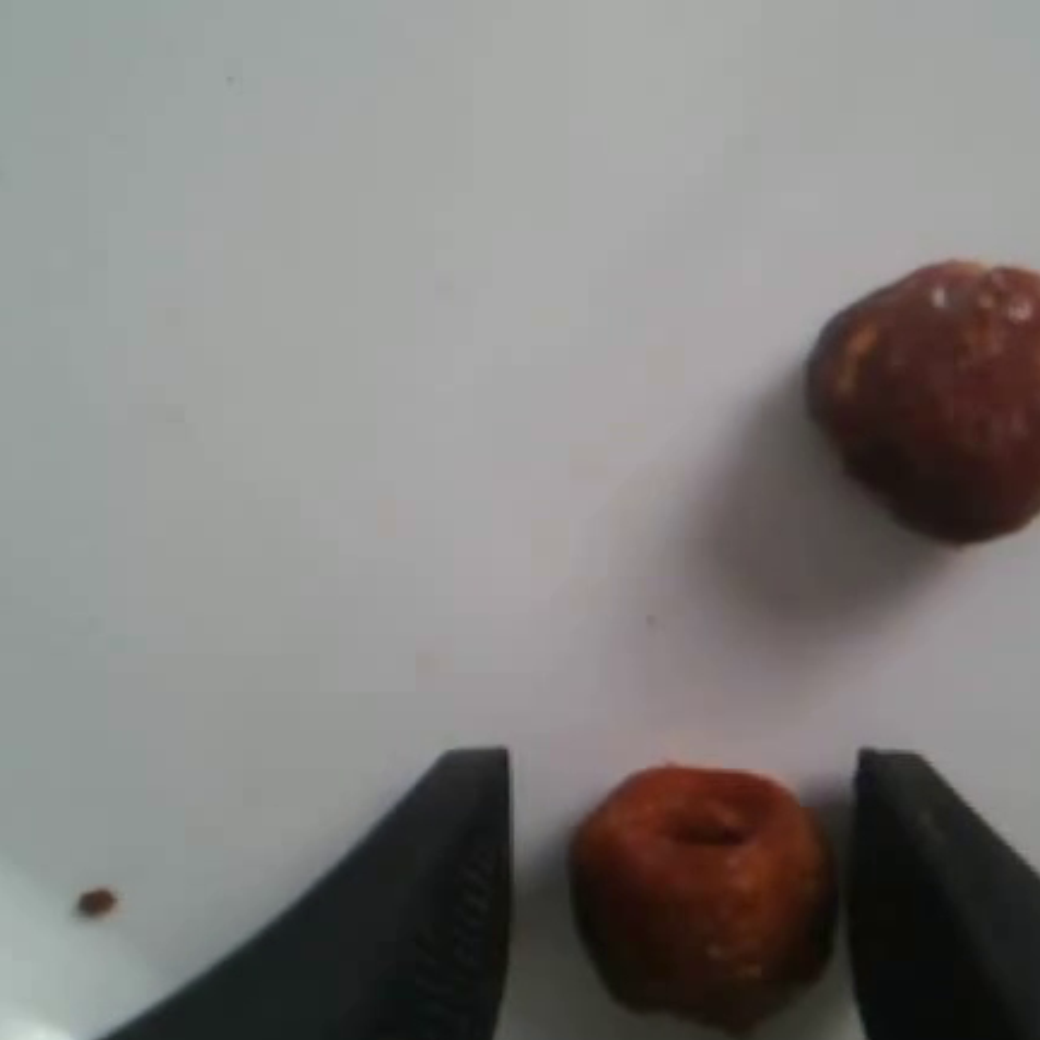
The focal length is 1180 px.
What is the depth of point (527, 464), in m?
0.127
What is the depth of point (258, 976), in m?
0.076
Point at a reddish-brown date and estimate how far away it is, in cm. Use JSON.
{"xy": [707, 897], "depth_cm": 10.8}
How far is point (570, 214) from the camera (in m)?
0.125
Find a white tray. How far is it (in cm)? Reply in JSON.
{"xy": [279, 361], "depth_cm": 12.6}
